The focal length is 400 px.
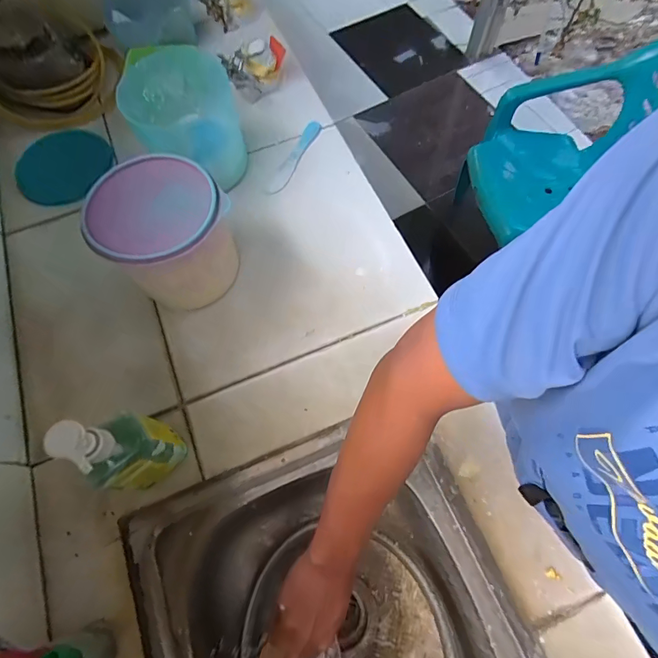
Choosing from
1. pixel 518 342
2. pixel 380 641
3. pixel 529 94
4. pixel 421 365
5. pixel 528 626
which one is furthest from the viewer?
pixel 529 94

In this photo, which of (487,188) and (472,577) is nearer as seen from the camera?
(472,577)

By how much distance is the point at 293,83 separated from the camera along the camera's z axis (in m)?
0.77

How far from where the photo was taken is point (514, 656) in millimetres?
438

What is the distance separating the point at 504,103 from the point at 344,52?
1161mm

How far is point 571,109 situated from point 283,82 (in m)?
2.00

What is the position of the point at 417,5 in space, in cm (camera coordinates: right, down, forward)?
(48.7, -177.6, 220.4)

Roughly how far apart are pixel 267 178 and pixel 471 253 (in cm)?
129.3

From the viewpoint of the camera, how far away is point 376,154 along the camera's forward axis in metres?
1.72

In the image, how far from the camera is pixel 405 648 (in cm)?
53.7

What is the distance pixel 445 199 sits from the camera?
1.67 m

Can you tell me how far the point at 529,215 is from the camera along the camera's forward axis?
1332mm

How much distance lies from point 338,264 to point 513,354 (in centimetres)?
41.7

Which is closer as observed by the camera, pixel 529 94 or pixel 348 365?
pixel 348 365

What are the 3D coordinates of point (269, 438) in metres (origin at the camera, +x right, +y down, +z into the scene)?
(-0.080, 0.147, 0.539)

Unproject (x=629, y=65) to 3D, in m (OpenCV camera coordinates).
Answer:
(0.896, -0.784, 1.195)

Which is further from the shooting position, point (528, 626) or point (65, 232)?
point (65, 232)

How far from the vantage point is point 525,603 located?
45.6 cm

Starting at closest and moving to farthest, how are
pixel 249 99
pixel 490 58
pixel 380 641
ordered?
pixel 380 641 → pixel 249 99 → pixel 490 58

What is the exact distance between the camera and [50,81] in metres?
0.73

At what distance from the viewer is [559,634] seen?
44.3 cm

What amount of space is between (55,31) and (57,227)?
1.261 ft

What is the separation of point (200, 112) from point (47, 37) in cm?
30.5
